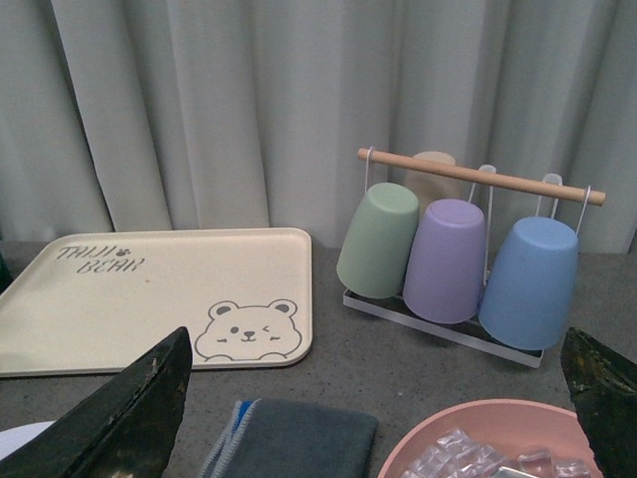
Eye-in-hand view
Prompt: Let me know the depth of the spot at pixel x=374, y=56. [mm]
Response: 533 millimetres

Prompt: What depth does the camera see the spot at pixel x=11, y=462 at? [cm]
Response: 6.4 centimetres

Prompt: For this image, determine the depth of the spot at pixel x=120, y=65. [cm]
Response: 53.7 centimetres

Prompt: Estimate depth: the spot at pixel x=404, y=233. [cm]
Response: 43.5 centimetres

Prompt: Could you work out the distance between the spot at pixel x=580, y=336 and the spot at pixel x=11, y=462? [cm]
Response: 10.3 centimetres

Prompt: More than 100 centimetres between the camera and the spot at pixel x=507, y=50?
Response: no

